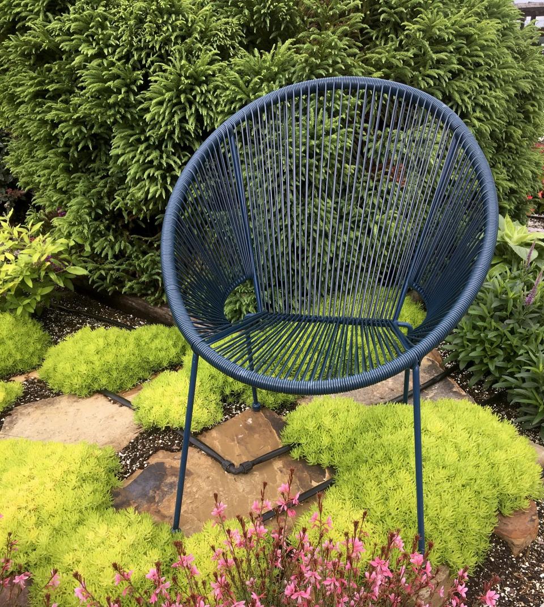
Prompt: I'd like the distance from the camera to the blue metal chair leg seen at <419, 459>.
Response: 131.0 cm

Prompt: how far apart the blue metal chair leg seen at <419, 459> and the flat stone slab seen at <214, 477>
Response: 52.4 cm

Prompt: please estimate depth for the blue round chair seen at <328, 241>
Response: 164.9 cm

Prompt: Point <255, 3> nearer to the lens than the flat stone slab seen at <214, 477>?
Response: no

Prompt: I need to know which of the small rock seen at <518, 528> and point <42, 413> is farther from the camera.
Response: point <42, 413>

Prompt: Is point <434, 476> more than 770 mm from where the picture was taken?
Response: yes

